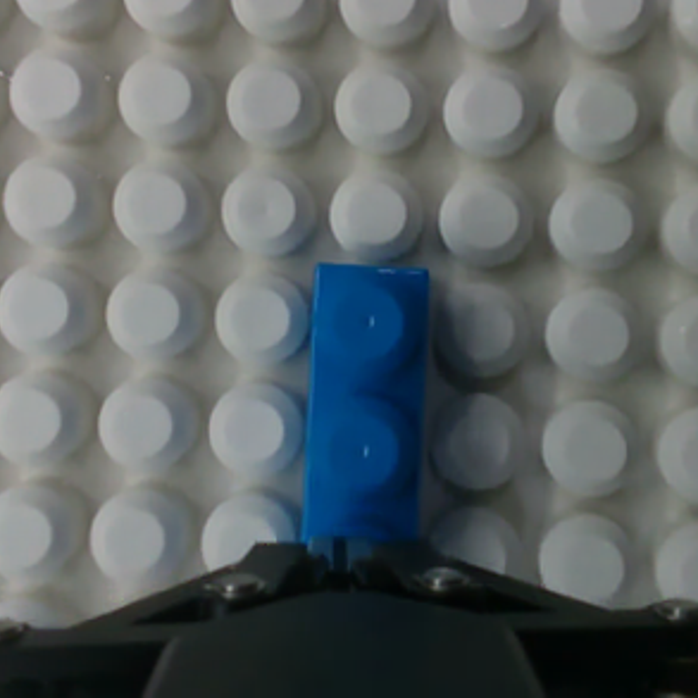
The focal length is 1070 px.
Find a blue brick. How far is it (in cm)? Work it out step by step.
Pixel: (370, 308)
Edge pixels: (310, 401), (421, 407)
Apparent size = √((421 - 310)² + (407 - 401)²) = 111 px
Actual size ≈ 2.9 cm
Depth = focal length × actual size / apparent size = 1070 × 2.9 / 111 = 28.0 cm
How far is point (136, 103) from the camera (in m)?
0.312
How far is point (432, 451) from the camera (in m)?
0.305
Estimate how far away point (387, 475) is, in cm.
26.1
